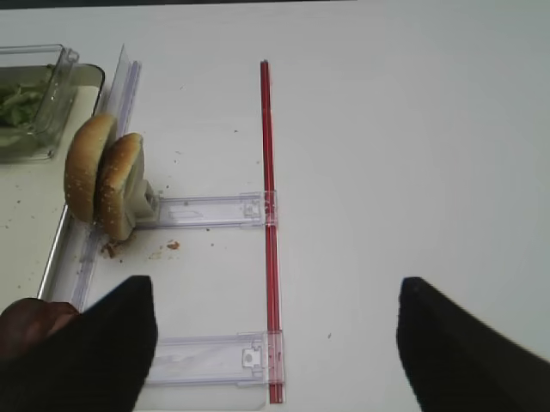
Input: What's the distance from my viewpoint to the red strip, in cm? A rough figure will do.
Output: about 38 cm
